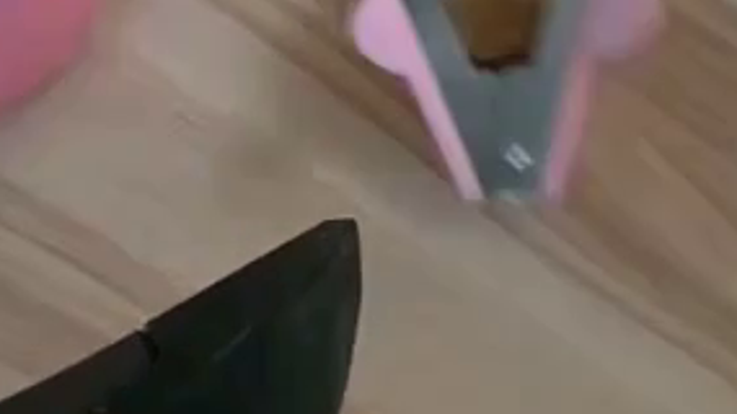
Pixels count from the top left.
[request] Now determine: the point at (350, 283) or the point at (500, 260), which is farther from the camera?
[reply] The point at (500, 260).
[request] Estimate the real-world distance between the point at (655, 291) and the point at (115, 86). I need it in centimeters.
[reply] 11.7 centimeters.
[request] Guess how far the point at (115, 86) is from the lens. I need it in centimeters.
[reply] 17.4 centimeters.
